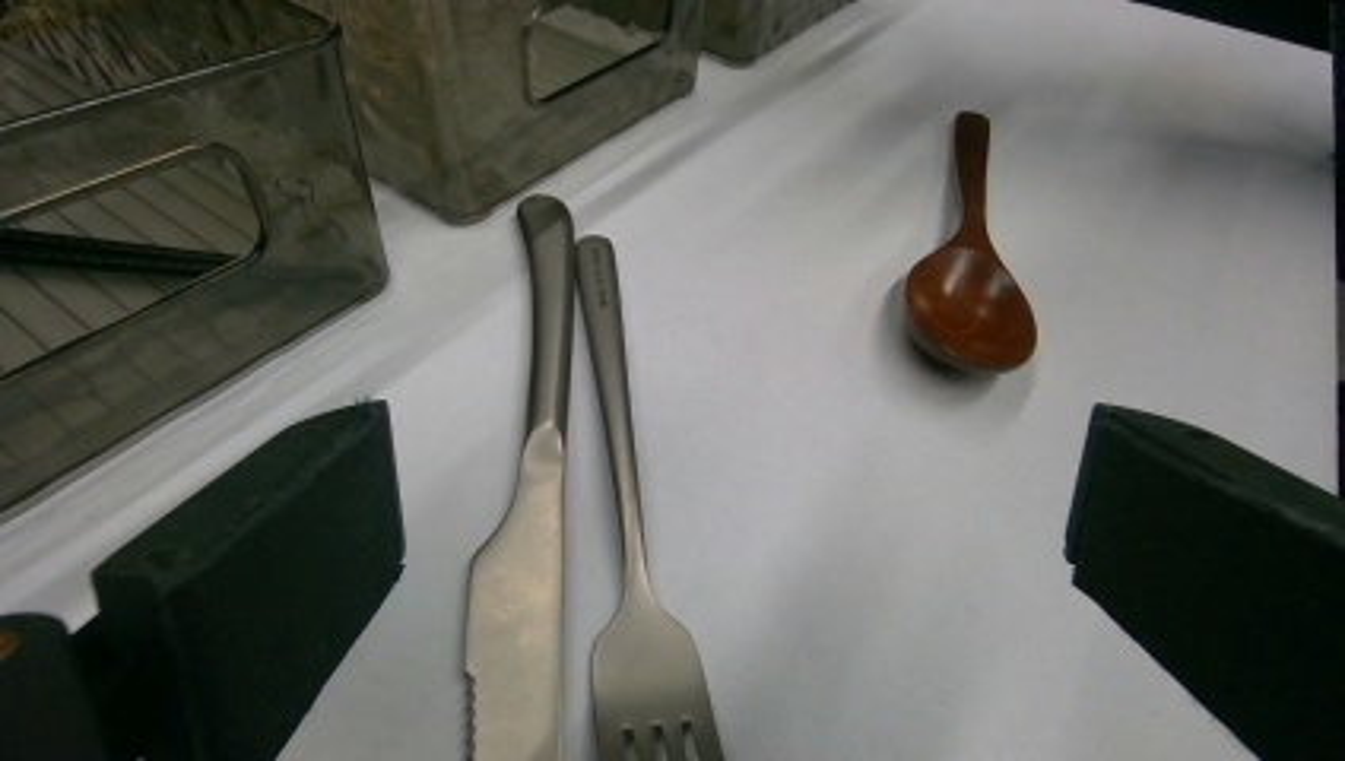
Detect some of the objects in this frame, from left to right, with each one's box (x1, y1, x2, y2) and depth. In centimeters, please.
- transparent plastic bin: [0, 0, 387, 514]; 23.1 cm
- transparent plastic bin: [301, 0, 701, 225]; 21.1 cm
- silver knife: [466, 197, 574, 761]; 14.3 cm
- silver fork: [577, 238, 723, 761]; 14.2 cm
- brown wooden spoon: [904, 111, 1037, 374]; 21.1 cm

